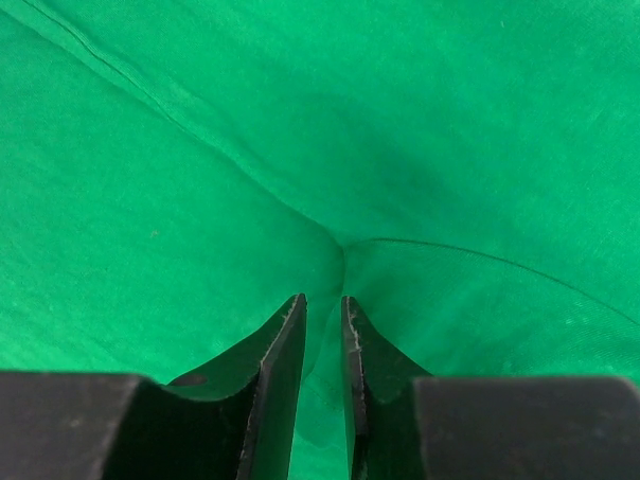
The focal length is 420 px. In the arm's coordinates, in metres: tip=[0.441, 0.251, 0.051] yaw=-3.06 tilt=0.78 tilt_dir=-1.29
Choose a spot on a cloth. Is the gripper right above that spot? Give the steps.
Cloth: pixel (211, 159)
Where the gripper would land: (337, 290)
Error right in the image ≈ -0.056 m
Error up in the image ≈ 0.056 m
Image right, in the arm's axes = (cos(yaw), sin(yaw)) = (cos(-3.06), sin(-3.06)) = (-0.997, -0.082)
Image up, in the arm's axes = (-sin(yaw), cos(yaw)) = (0.082, -0.997)
Move = error right × image right + error up × image up = -0.056 × (-0.997, -0.082) + 0.056 × (0.082, -0.997) = (0.060, -0.051) m
New position = tip + move = (0.441, 0.251) + (0.060, -0.051) = (0.501, 0.200) m
Length of the move = √(0.060² + (-0.051)²) = 0.079 m
Lined up (within 0.02 m)? 0.079 ≥ 0.02, so no
